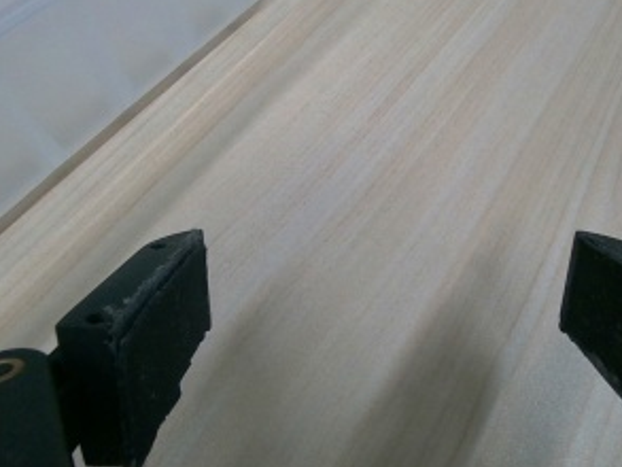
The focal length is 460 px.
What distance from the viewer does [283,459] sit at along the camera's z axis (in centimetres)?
10.9

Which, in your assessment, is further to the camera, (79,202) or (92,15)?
(79,202)

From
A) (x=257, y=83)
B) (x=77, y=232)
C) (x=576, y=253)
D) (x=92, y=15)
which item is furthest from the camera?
(x=257, y=83)

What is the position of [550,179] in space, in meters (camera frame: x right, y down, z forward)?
(0.076, -0.017, 0.140)

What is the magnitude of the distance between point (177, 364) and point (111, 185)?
3.01 inches

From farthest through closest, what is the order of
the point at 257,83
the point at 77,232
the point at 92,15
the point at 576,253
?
the point at 257,83
the point at 77,232
the point at 92,15
the point at 576,253

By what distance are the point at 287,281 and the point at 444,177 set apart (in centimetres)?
5.8

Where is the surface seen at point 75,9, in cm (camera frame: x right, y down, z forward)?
(-5.3, -5.0, 10.6)

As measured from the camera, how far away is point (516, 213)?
0.14 m

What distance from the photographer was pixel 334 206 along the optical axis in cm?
13.6

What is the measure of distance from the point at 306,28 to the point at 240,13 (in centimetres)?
2.4

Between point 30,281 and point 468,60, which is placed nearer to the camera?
point 30,281

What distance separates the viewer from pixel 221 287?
4.96 inches

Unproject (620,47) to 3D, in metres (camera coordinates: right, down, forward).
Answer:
(0.116, -0.070, 0.162)

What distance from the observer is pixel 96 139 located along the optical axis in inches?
5.66

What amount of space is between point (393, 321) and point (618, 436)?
0.206ft

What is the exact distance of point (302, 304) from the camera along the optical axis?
0.12 meters

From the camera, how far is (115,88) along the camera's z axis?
0.13 meters

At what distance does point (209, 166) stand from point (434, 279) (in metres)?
0.07

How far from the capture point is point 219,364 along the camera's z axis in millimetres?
118

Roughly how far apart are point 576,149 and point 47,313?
6.41 inches

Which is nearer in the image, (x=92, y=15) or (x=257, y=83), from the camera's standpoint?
(x=92, y=15)

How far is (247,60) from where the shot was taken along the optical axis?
0.16 m
